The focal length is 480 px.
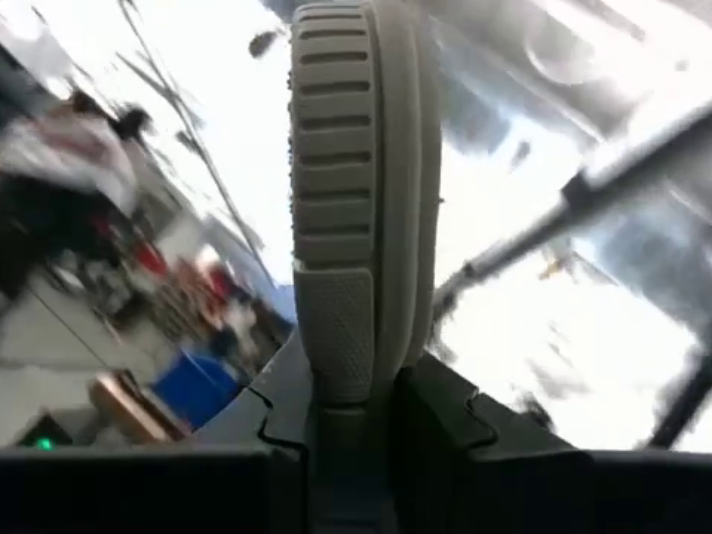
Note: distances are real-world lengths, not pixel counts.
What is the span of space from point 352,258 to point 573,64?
2.318 meters

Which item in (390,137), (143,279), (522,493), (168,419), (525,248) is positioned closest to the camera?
(522,493)

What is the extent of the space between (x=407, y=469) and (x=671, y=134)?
1436 mm

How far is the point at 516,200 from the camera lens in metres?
2.470

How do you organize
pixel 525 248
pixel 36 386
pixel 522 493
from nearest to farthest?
pixel 522 493 < pixel 525 248 < pixel 36 386

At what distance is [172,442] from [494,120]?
196.5cm

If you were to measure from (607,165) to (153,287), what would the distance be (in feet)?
14.910

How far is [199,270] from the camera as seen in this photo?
5.016m

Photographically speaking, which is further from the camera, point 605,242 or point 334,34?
point 605,242

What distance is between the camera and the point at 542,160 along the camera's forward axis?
231.9cm

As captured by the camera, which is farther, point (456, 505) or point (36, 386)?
point (36, 386)

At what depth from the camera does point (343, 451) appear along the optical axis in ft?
0.274

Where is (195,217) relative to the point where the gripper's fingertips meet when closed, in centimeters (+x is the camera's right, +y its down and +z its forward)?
(-174.1, -55.7, 494.9)

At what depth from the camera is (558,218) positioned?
1.813 m

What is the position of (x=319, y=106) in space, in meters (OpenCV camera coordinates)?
(-0.006, -0.024, 0.071)

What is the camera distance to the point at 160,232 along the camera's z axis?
16.399ft

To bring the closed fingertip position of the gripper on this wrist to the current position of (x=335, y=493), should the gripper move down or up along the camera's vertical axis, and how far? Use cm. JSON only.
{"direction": "down", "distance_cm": 2.1}

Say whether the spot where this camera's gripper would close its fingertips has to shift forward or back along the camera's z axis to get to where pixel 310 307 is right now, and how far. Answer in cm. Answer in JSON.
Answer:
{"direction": "back", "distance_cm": 3.4}

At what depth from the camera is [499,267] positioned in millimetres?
2453

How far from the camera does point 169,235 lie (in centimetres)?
500.9

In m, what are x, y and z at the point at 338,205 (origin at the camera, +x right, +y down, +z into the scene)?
(-0.003, -0.009, 0.073)

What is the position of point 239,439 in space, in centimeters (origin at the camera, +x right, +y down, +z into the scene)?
(-1.5, 2.2, 5.9)

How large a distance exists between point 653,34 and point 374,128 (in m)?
2.128

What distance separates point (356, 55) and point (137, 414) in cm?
177.3

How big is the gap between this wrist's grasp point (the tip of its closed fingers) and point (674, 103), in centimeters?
142.2

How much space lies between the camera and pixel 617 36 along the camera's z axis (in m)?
1.837
